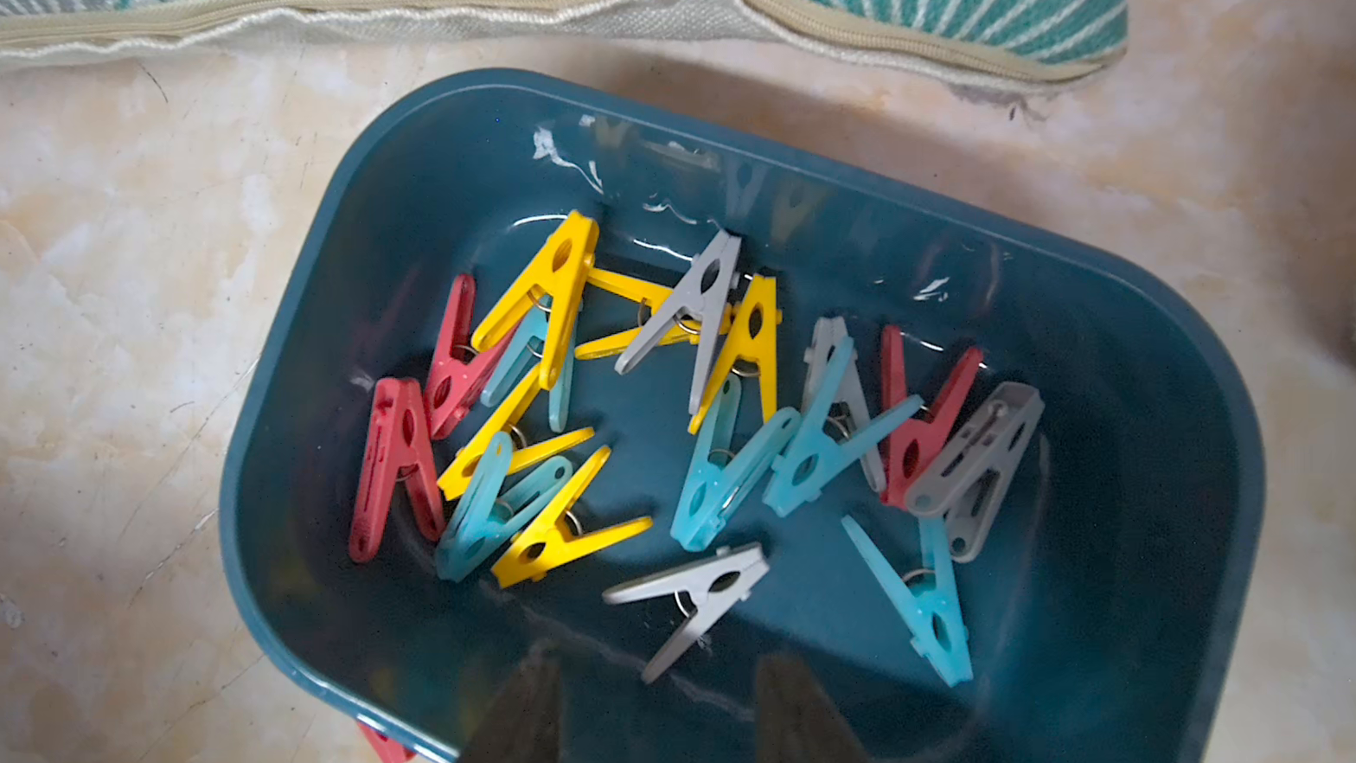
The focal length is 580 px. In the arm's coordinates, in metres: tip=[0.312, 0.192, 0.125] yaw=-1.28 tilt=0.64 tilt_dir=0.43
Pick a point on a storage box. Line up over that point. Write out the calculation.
Storage box: at (1145, 366)
Spot straight below the gripper: (684, 592)
Error right in the image ≈ 0.124 m
Error up in the image ≈ 0.063 m
Image right, in the arm's axes = (cos(yaw), sin(yaw)) = (cos(-1.28), sin(-1.28)) = (0.287, -0.958)
Image up, in the arm's axes = (-sin(yaw), cos(yaw)) = (0.958, 0.287)
Move = error right × image right + error up × image up = 0.124 × (0.287, -0.958) + 0.063 × (0.958, 0.287) = (0.096, -0.101) m
New position = tip + move = (0.312, 0.192) + (0.096, -0.101) = (0.408, 0.091) m
Distance to move = √(0.096² + (-0.101)²) = 0.139 m
Lined up to begin with (within 0.02 m)? 0.139 ≥ 0.02, so no
